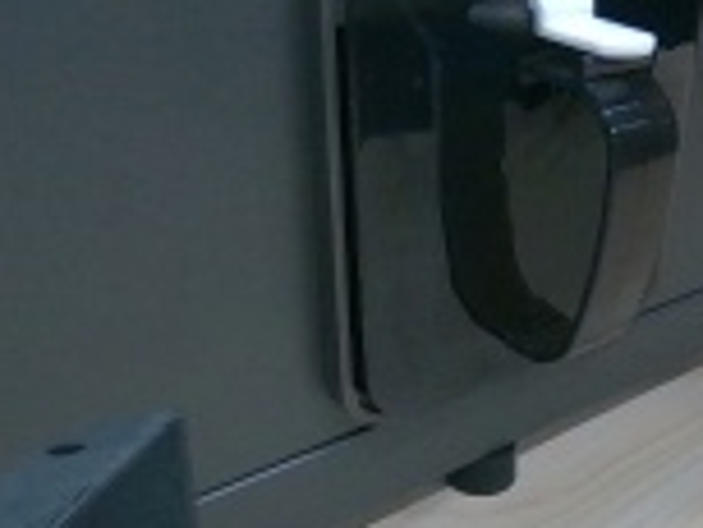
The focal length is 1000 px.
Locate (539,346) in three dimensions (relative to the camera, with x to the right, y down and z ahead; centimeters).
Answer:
(3.5, 1.5, 18.3)

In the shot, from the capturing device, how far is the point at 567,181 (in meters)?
0.173

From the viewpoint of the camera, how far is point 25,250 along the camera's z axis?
14.4cm

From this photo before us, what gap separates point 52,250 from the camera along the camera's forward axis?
0.147 meters

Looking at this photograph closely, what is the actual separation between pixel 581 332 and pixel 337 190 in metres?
0.049

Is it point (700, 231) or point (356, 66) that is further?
point (700, 231)

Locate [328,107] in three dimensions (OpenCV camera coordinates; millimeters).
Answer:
(-3, -23, 157)

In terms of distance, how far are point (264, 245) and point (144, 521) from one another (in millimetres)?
81

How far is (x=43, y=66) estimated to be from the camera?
0.137 meters

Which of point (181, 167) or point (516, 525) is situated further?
point (516, 525)

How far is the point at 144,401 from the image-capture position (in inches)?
6.43

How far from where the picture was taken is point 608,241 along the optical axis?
16.4 centimetres

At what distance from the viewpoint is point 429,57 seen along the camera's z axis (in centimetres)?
16.0

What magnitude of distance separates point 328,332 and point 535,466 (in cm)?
7.6

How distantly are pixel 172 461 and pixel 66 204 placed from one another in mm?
61

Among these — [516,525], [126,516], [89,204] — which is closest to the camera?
[126,516]

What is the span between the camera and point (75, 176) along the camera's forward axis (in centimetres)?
14.4
